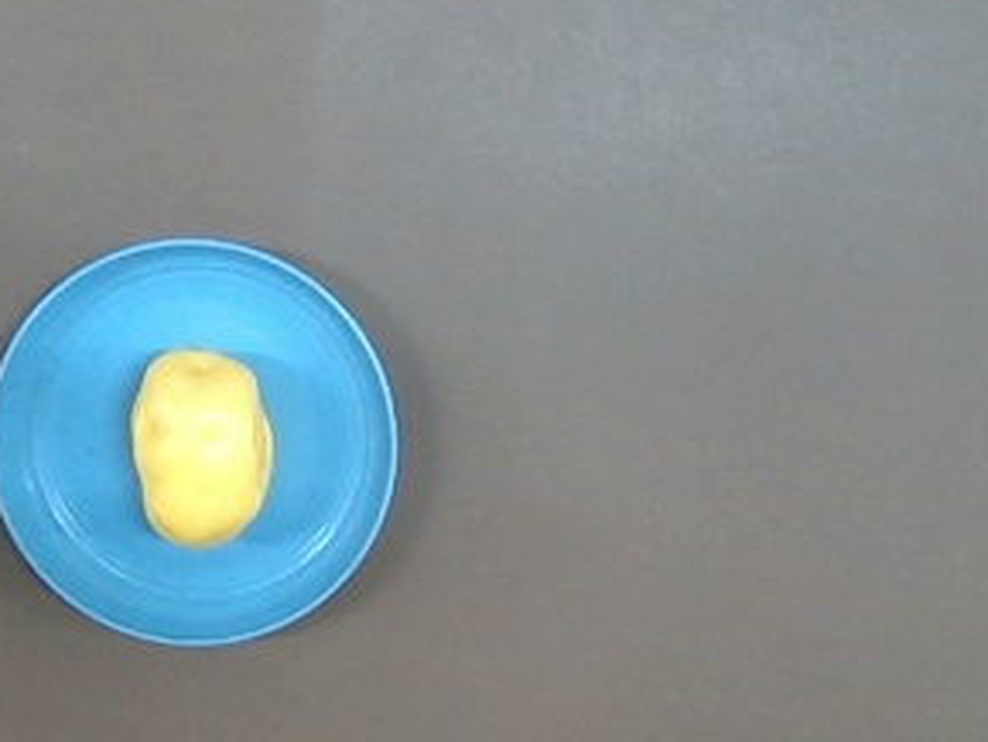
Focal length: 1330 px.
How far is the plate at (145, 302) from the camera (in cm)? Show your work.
Real size ≈ 19.8 cm
Edge pixels: (191, 241), (191, 644)
Size in pixels = 644 - 241 = 403 px
Depth = focal length × real size / size in pixels = 1330 × 19.8 / 403 = 65.3 cm
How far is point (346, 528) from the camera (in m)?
0.65
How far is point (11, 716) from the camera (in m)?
0.68
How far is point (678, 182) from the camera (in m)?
0.64
